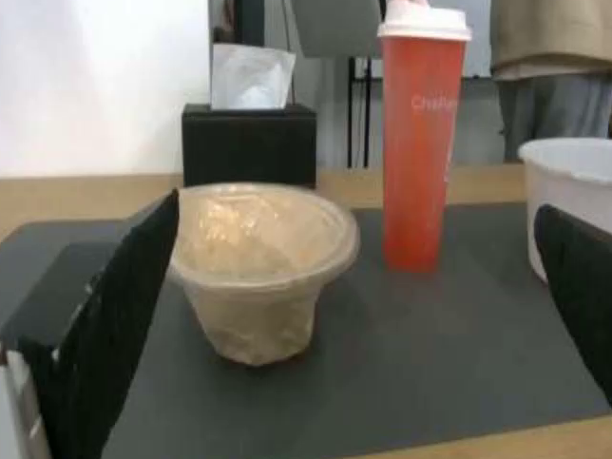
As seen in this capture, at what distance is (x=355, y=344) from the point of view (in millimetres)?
351

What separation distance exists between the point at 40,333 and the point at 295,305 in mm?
219

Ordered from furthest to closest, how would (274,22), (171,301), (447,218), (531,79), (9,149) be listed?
(274,22) → (531,79) → (9,149) → (447,218) → (171,301)

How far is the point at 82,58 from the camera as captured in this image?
0.751 metres

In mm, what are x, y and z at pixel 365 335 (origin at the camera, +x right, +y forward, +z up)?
(47, 361, -62)

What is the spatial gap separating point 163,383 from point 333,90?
2710 mm

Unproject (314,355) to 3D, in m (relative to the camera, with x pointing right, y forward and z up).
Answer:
(0.006, 0.338, -0.069)

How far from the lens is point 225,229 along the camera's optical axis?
41.7 centimetres

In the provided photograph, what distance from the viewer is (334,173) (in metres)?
0.815

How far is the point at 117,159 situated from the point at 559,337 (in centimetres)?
69.3

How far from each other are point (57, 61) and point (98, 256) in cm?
76.8

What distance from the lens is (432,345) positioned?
351 mm

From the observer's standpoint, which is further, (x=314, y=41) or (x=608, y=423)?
(x=314, y=41)

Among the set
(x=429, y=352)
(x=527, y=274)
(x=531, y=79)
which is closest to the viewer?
(x=429, y=352)

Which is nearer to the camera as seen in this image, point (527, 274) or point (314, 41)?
point (527, 274)

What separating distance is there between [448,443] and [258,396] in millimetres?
119

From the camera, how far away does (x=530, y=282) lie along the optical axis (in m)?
0.441

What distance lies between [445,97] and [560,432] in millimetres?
230

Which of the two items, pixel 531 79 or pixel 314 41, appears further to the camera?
pixel 314 41

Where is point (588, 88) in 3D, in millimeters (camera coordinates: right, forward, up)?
(688, 1092, 257)

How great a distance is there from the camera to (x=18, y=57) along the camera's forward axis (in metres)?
0.736

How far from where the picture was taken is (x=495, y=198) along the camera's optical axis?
69.3cm

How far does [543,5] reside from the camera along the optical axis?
3.527 ft
